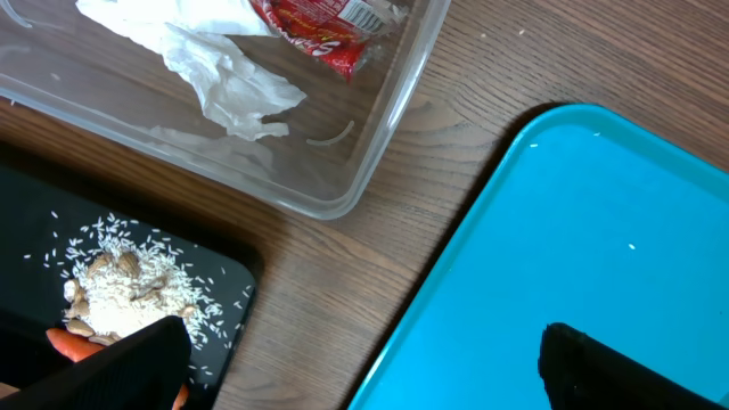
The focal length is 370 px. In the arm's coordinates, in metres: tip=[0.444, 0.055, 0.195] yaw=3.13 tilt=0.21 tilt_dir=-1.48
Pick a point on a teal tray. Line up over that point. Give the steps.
Teal tray: at (588, 246)
Where the gripper would land: (371, 185)
Gap right in the image ≈ 0.173 m
Gap up in the image ≈ -0.046 m
Image right, in the arm's axes = (cos(yaw), sin(yaw)) = (cos(3.13), sin(3.13)) = (-1.000, 0.012)
Image up, in the arm's axes = (-sin(yaw), cos(yaw)) = (-0.012, -1.000)
Move = gap right × image right + gap up × image up = 0.173 × (-1.000, 0.012) + (-0.046) × (-0.012, -1.000) = (-0.172, 0.048) m
Goal = tip + move = (0.444, 0.055) + (-0.172, 0.048) = (0.272, 0.103) m
Distance to move = √((-0.172)² + 0.048²) = 0.179 m
Lined up already (within 0.02 m)? 0.179 ≥ 0.02, so no
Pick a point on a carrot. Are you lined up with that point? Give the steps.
Carrot: at (72, 345)
Where the gripper would land: (371, 185)
Gap right in the image ≈ -0.258 m
Gap up in the image ≈ -0.143 m
Image right, in the arm's axes = (cos(yaw), sin(yaw)) = (cos(3.13), sin(3.13)) = (-1.000, 0.012)
Image up, in the arm's axes = (-sin(yaw), cos(yaw)) = (-0.012, -1.000)
Move = gap right × image right + gap up × image up = -0.258 × (-1.000, 0.012) + (-0.143) × (-0.012, -1.000) = (0.260, 0.140) m
Goal = tip + move = (0.444, 0.055) + (0.260, 0.140) = (0.704, 0.195) m
Distance to move = √(0.260² + 0.140²) = 0.295 m
Lined up (within 0.02 m)? 0.295 ≥ 0.02, so no
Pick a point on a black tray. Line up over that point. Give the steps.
Black tray: at (47, 193)
Where the gripper would land: (371, 185)
Gap right in the image ≈ -0.261 m
Gap up in the image ≈ -0.010 m
Image right, in the arm's axes = (cos(yaw), sin(yaw)) = (cos(3.13), sin(3.13)) = (-1.000, 0.012)
Image up, in the arm's axes = (-sin(yaw), cos(yaw)) = (-0.012, -1.000)
Move = gap right × image right + gap up × image up = -0.261 × (-1.000, 0.012) + (-0.010) × (-0.012, -1.000) = (0.261, 0.007) m
Goal = tip + move = (0.444, 0.055) + (0.261, 0.007) = (0.705, 0.062) m
Distance to move = √(0.261² + 0.007²) = 0.261 m
Lined up already (within 0.02 m)? 0.261 ≥ 0.02, so no
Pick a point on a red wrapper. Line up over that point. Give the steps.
Red wrapper: at (330, 27)
Where the gripper would land: (371, 185)
Gap right in the image ≈ -0.025 m
Gap up in the image ≈ 0.105 m
Image right, in the arm's axes = (cos(yaw), sin(yaw)) = (cos(3.13), sin(3.13)) = (-1.000, 0.012)
Image up, in the arm's axes = (-sin(yaw), cos(yaw)) = (-0.012, -1.000)
Move = gap right × image right + gap up × image up = -0.025 × (-1.000, 0.012) + 0.105 × (-0.012, -1.000) = (0.024, -0.105) m
Goal = tip + move = (0.444, 0.055) + (0.024, -0.105) = (0.468, -0.050) m
Distance to move = √(0.024² + (-0.105)²) = 0.108 m
Lined up already (within 0.02 m)? 0.108 ≥ 0.02, so no
